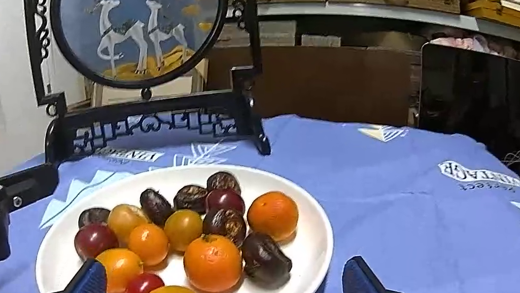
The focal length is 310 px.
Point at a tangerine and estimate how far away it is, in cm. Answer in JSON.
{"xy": [213, 265], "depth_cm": 21.1}
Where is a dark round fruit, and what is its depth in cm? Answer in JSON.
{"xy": [95, 237], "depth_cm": 23.9}
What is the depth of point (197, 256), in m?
0.217
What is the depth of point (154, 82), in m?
0.498
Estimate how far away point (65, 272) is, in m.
0.234
